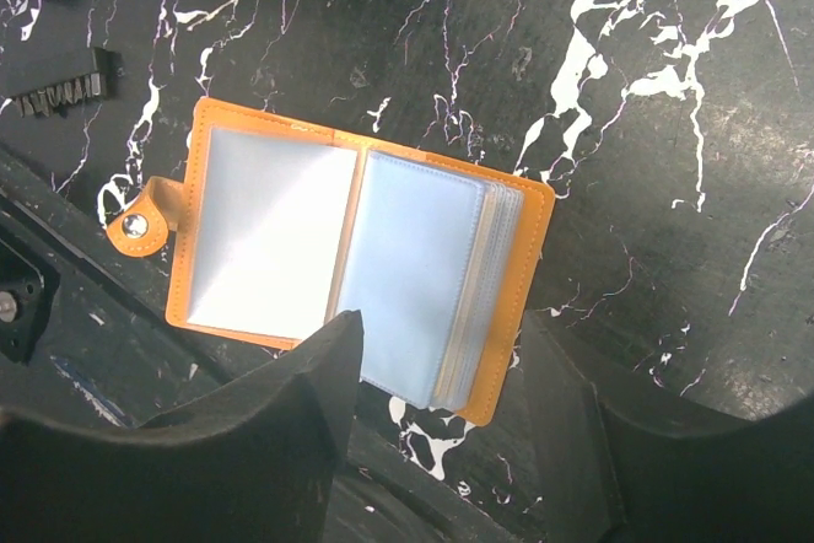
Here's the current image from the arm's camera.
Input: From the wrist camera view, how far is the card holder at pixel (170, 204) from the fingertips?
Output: approx. 0.134 metres
